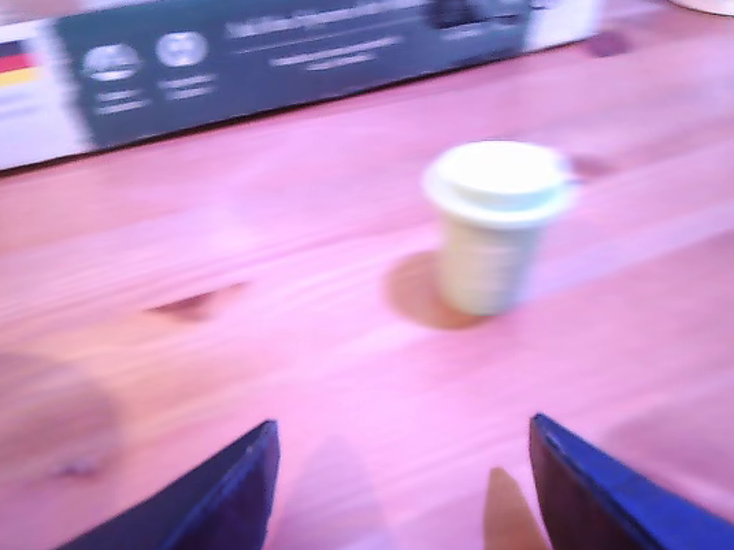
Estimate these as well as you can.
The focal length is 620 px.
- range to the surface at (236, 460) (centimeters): 11.0
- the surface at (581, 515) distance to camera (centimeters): 10.1
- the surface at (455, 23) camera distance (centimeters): 29.8
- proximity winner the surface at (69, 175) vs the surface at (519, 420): surface at (519, 420)
